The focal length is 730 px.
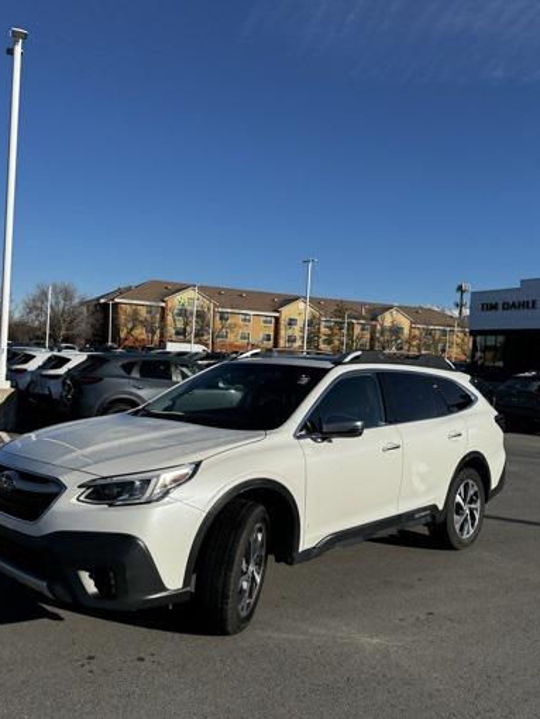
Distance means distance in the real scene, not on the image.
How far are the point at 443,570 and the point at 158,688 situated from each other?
297cm

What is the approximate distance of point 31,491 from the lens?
158 inches

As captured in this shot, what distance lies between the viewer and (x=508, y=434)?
1811cm

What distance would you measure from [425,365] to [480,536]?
1783mm

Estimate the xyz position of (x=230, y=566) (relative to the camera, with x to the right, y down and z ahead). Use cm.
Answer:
(-22, 113, 397)

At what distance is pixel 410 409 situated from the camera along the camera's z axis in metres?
5.94

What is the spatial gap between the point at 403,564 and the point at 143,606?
2.81 m

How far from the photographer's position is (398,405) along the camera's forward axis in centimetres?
581

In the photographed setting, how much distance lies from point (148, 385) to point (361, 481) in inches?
294

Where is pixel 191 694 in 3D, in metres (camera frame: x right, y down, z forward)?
(-0.39, 1.64, 3.52)

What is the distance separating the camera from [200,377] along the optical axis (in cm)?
594

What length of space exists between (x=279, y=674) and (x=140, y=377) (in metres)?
8.80

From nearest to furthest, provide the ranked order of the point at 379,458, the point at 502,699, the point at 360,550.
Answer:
the point at 502,699 → the point at 379,458 → the point at 360,550

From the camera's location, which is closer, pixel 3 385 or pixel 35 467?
pixel 35 467

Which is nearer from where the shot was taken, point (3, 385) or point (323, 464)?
point (323, 464)

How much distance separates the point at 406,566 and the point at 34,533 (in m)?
3.21

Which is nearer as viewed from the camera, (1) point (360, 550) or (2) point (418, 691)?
(2) point (418, 691)

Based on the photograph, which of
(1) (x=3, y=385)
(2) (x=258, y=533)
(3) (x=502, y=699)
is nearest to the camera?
(3) (x=502, y=699)

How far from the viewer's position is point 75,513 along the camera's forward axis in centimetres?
378

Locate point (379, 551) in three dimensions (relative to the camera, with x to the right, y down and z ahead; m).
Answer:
(0.94, 1.66, 6.27)

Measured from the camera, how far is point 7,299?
14.1 meters

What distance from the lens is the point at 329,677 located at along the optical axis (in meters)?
3.79

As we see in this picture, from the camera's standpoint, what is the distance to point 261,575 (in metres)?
4.42
